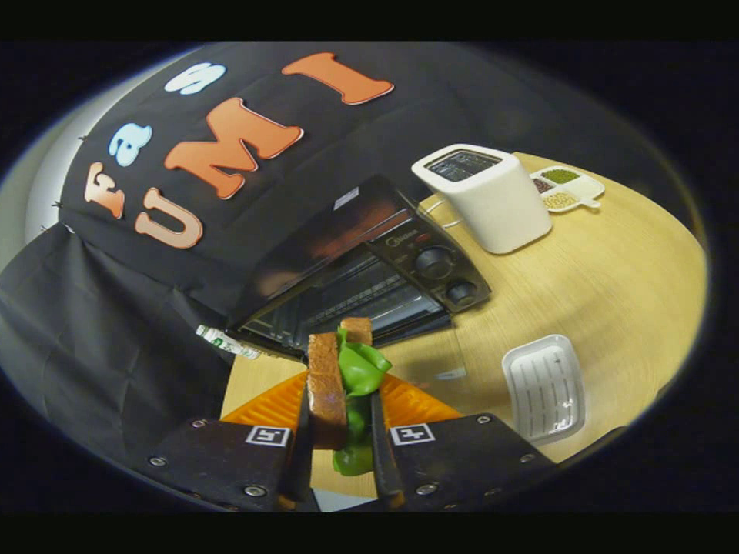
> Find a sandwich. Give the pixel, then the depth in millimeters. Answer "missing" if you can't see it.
(338,377), 112 mm
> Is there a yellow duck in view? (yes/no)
No
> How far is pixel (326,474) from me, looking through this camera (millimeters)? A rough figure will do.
Roughly 258 mm
